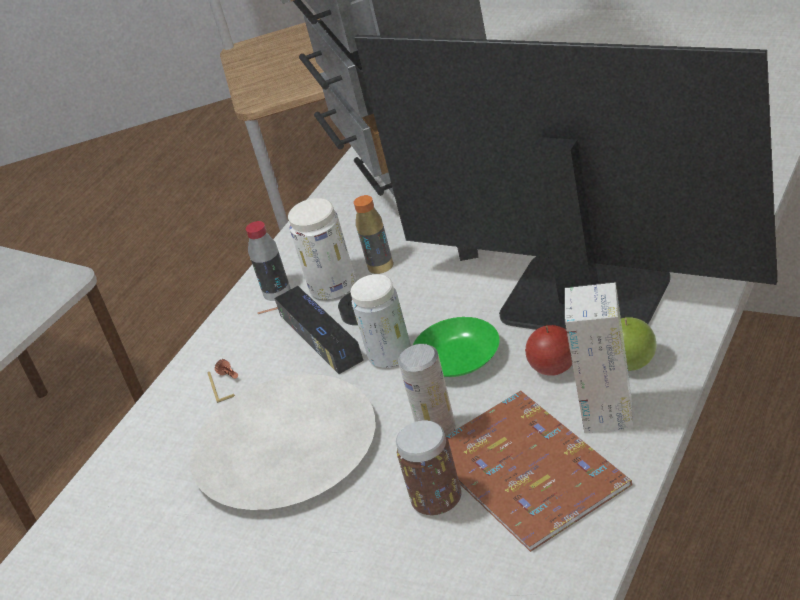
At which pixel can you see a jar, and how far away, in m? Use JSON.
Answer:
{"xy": [428, 468], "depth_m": 1.596}

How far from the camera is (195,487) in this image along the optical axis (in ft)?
5.859

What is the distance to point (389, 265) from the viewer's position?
208.8 centimetres

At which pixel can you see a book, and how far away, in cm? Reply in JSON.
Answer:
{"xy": [531, 470], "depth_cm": 166.5}

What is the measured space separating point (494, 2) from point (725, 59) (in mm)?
1235

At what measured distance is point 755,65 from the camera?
156.3cm

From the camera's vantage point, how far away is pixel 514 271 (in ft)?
6.625

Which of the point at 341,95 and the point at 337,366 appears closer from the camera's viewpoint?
the point at 337,366

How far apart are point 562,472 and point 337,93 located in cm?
79.7

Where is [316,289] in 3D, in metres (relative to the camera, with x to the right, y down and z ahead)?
(-0.130, -0.016, 2.048)

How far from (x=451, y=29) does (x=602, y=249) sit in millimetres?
407

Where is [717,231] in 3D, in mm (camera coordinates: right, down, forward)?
(421, -91, 1742)

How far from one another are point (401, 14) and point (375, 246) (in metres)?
0.363

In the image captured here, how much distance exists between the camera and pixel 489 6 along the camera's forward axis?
2.761m

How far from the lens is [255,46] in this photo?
11.585 feet

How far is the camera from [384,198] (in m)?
2.261

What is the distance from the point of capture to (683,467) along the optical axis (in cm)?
263.9

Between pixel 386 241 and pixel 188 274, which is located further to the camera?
pixel 188 274
